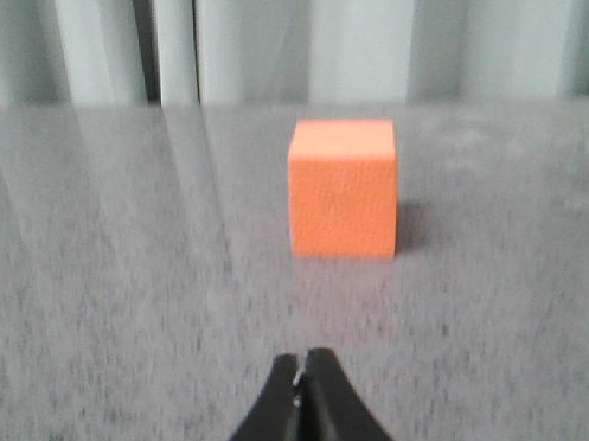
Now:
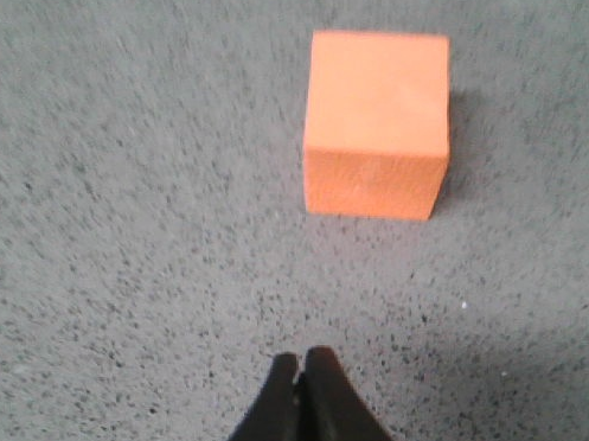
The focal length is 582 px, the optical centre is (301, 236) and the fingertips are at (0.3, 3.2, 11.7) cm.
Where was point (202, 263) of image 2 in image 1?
[204, 296]
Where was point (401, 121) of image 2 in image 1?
[360, 146]
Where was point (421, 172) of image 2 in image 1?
[379, 181]
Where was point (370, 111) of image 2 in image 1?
[338, 143]
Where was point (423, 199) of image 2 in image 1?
[386, 223]
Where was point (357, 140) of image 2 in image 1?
[328, 153]
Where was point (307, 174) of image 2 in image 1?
[291, 197]
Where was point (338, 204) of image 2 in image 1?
[318, 238]
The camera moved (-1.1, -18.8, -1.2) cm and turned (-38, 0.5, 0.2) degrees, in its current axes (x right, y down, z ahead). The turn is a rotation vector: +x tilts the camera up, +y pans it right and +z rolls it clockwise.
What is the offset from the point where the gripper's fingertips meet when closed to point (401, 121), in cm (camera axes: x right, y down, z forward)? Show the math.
Same point in image 1: (360, 146)
Lens distortion: small
Without the rotation = (360, 146) rotated by (38, -0.5, -0.2) degrees = (378, -383)
Parallax in y = -383 - 121 = -504 px
Pixels from centre = -383 - 236 = -619 px
Depth = (focal length * move down - pixels from centre * move ahead) / parallax = (582 * (-18.8) - (-619) * (-1.2)) / (-504) = (-10941.6 - 742.8) / (-504) = -11684.4 / (-504) = 23.2 cm
Right of the camera = (x - centre x) * depth / focal length = (401 - 301) * 23.2 / 582 = 4.0 cm
Down from the camera = (y - centre y) * depth / focal length = (121 - 236) * 23.2 / 582 = -4.6 cm
Offset = (right, down, depth) - fingertips = (4.0, -4.6, 23.2) - (0.3, 3.2, 11.7) = (3.7, -7.8, 11.5) cm
Between the fingers? no
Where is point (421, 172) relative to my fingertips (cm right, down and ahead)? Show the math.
Same point in image 1: (379, 181)
Lens distortion: small
Without the rotation = (379, 181) rotated by (38, -0.5, -0.2) degrees = (400, -314)
Parallax in y = -314 - 172 = -486 px
Pixels from centre = -314 - 236 = -550 px
Depth = (focal length * move down - pixels from centre * move ahead) / parallax = (582 * (-18.8) - (-550) * (-1.2)) / (-486) = (-10941.6 - 660) / (-486) = -11601.6 / (-486) = 23.9 cm
Right of the camera = (x - centre x) * depth / focal length = (421 - 301) * 23.9 / 582 = 4.9 cm
Down from the camera = (y - centre y) * depth / focal length = (172 - 236) * 23.9 / 582 = -2.6 cm
Offset = (right, down, depth) - fingertips = (4.9, -2.6, 23.9) - (0.3, 3.2, 11.7) = (4.6, -5.8, 12.2) cm
Between the fingers? no
